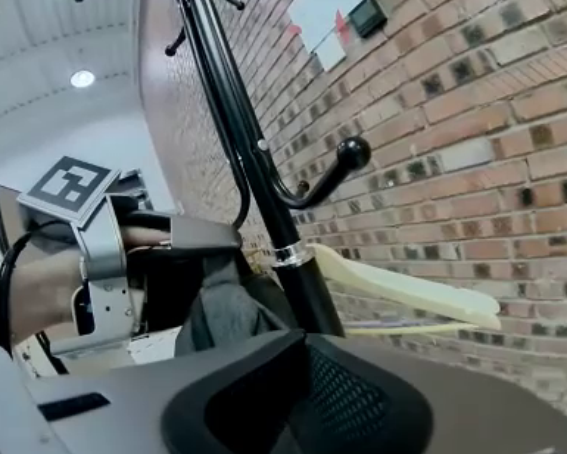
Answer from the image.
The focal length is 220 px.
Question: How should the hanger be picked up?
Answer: Grip one arm gently and lift it off.

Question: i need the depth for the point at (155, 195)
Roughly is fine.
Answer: about 185 inches

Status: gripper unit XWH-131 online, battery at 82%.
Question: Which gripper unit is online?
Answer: XWH-131

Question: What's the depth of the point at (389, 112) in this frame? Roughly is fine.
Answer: about 20 inches

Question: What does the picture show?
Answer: A tilted wrist-camera view of a black coat stand with a pale hanger beside a brick wall, with dark fabric and a black-and-white square marker on the left.

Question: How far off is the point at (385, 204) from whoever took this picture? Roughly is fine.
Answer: about 25 inches

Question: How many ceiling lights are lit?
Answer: There is one lit ceiling light.

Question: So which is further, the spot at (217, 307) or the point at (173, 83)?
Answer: the point at (173, 83)

